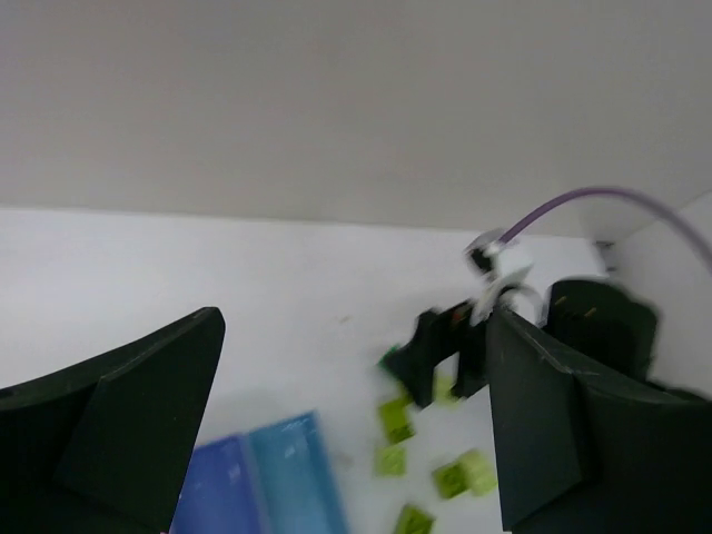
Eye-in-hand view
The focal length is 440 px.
Input: Estimate the real-world distance between point 205,267 and point 170,309. I need it in millimetres. No need to be exact.
Output: About 67 millimetres.
Input: Estimate the real-world distance between point 219,189 and point 392,451. I need it in millimetres. No need to be exact.
Output: About 365 millimetres.
Input: Estimate the real-world distance between point 535,406 and point 356,404. I need it in millimetres. No need to be exact.
Output: About 453 millimetres.
Input: How far from the camera would you say point 205,267 is in millimetres? No need to be exact.
Output: About 537 millimetres.
